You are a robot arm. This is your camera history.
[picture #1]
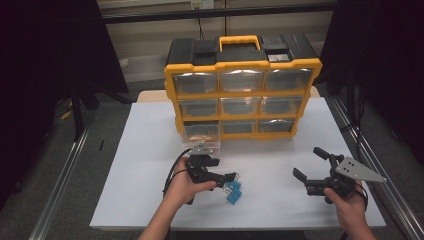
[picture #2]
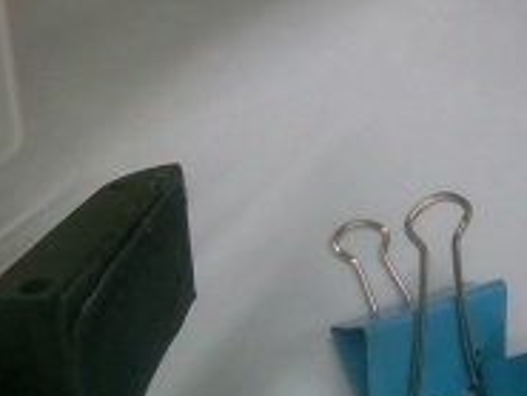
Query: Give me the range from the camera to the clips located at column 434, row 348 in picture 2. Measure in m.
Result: 0.146 m
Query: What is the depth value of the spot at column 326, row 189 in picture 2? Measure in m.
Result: 0.181 m
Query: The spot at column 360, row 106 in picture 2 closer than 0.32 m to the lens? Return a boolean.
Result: True
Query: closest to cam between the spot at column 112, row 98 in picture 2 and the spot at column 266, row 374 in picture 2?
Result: The spot at column 266, row 374 in picture 2
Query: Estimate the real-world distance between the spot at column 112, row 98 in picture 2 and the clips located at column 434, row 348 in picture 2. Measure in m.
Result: 0.111 m
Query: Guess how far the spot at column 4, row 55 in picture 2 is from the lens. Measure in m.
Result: 0.183 m
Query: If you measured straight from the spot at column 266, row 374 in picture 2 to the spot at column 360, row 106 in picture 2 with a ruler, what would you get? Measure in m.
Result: 0.092 m
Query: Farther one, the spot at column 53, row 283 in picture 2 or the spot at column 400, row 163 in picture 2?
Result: The spot at column 400, row 163 in picture 2
